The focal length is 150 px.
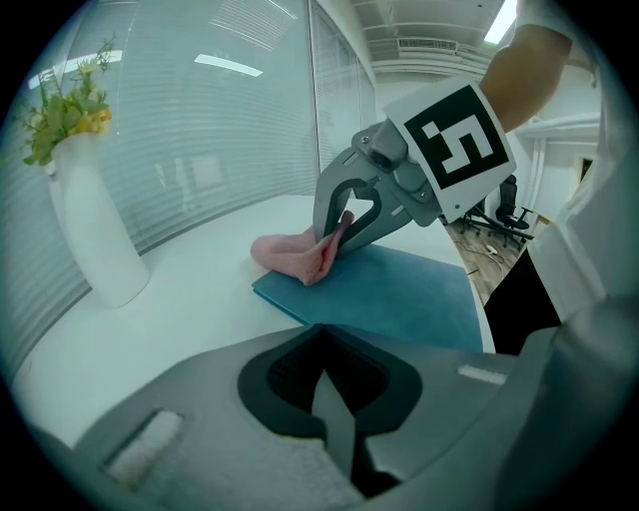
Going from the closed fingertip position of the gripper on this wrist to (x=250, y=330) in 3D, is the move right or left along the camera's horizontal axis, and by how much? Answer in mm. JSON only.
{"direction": "left", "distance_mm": 76}

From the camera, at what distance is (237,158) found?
45.6 centimetres

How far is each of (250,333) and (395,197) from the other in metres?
0.185

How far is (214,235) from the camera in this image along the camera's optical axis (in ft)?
1.061

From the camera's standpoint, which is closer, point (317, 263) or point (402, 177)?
point (402, 177)

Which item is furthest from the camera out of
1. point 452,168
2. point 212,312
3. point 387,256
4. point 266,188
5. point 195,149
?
point 266,188

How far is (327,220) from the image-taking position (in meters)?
0.163

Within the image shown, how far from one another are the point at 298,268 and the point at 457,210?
147 millimetres

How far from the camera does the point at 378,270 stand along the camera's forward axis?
18.2cm

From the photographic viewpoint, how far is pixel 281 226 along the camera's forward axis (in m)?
0.345

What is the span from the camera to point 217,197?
1.435ft

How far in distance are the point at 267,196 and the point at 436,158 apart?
0.669 metres

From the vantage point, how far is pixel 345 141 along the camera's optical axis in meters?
1.197

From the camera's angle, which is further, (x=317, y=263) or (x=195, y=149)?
(x=195, y=149)

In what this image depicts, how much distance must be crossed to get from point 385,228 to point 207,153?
560mm

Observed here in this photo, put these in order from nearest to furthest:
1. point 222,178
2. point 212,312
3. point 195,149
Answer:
point 212,312, point 195,149, point 222,178

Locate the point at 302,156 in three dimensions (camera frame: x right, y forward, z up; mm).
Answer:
(-109, 755, 539)

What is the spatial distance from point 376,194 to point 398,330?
0.127 metres

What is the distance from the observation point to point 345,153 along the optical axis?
0.125m

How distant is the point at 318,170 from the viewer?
919mm

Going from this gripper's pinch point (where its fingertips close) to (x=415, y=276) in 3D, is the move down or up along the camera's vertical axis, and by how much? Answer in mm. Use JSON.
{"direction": "up", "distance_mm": 23}

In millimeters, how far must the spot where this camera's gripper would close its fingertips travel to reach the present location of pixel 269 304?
78

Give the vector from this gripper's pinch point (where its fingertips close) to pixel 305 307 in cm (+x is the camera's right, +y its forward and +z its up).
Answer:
(-2.4, 3.4, -0.2)

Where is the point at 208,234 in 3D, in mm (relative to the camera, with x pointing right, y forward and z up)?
(-289, 331, 47)

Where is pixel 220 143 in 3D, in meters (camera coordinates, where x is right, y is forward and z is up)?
(-0.339, 0.382, 0.367)

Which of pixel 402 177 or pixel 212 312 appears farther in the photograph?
pixel 212 312

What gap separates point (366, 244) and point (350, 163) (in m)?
0.085
